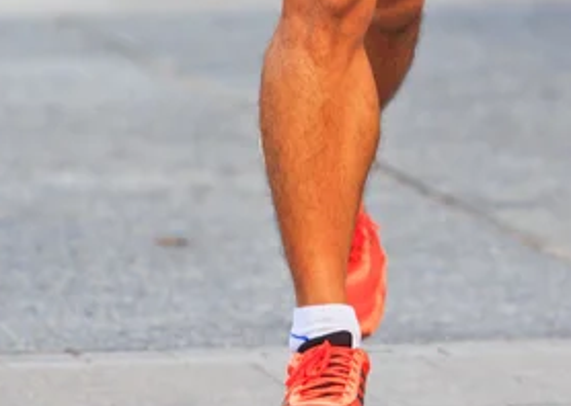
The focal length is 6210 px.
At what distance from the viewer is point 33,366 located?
10.4 metres

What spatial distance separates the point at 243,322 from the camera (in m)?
11.3

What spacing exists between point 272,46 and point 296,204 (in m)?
0.27

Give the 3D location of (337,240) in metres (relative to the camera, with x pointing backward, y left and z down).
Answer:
(-8.91, -0.08, 0.05)

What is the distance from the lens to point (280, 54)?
896 centimetres

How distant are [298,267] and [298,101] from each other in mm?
241

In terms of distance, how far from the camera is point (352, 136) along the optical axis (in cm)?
898

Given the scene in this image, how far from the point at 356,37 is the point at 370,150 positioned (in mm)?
190

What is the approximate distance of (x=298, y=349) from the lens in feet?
28.9

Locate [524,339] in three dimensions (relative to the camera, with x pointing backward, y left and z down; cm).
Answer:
(-1094, -42, 24)

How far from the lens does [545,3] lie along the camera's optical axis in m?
20.5

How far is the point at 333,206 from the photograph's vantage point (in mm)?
8899

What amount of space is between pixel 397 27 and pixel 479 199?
10.8 feet

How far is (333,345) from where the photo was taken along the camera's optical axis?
28.8ft

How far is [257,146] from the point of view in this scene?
15048 mm

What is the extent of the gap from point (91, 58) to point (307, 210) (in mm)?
9150

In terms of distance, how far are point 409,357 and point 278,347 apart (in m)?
0.34

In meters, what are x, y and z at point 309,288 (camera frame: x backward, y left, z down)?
(-8.85, -0.03, 0.12)
